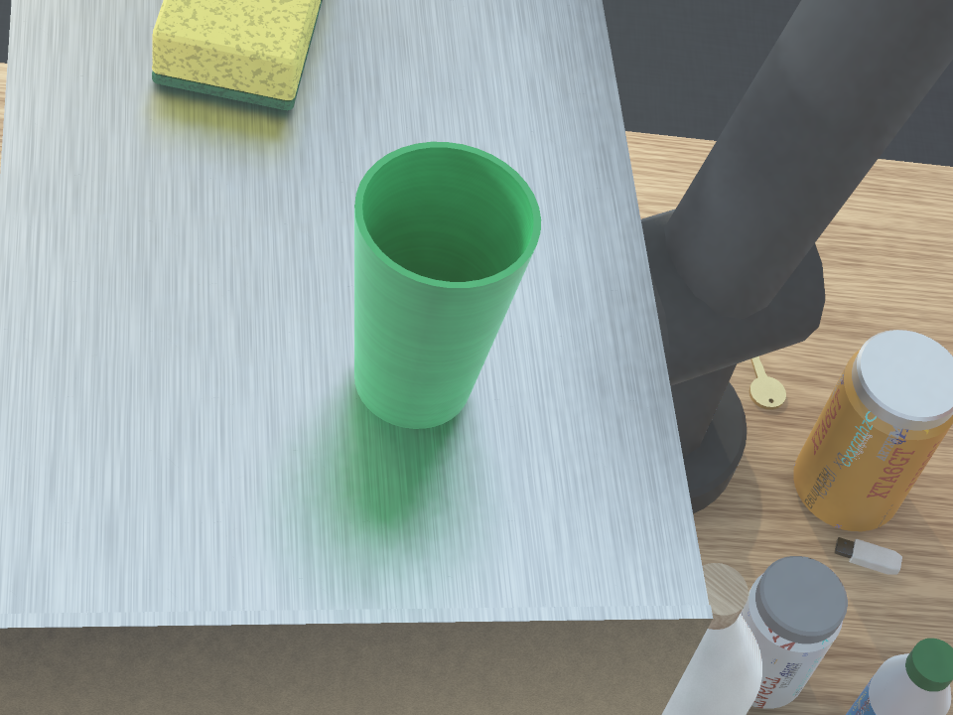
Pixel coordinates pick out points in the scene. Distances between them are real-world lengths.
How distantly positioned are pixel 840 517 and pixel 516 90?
0.54m

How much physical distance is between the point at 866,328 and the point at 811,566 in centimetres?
31.9

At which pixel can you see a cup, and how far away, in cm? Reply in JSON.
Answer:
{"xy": [443, 238], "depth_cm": 80.1}

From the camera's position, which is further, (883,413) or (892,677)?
(883,413)

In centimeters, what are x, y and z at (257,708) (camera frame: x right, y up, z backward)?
(-9.4, -15.0, -82.1)

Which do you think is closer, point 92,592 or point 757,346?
point 92,592

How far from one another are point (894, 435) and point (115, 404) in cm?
63.9

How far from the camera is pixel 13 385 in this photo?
80.4 cm

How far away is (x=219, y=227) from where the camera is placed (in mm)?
868

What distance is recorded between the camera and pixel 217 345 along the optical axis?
32.74 inches

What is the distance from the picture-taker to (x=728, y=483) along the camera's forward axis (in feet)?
4.52

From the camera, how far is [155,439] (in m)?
0.80

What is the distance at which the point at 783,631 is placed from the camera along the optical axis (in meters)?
1.21

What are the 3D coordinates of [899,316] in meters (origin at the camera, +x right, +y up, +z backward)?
(0.332, 0.032, -1.507)

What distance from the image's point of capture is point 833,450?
1.33m

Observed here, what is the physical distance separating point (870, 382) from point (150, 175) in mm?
579

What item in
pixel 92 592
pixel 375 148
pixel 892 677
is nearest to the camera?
pixel 92 592

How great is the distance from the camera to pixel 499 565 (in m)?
0.79

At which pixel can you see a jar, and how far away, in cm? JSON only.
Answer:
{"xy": [877, 431], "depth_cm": 128.1}
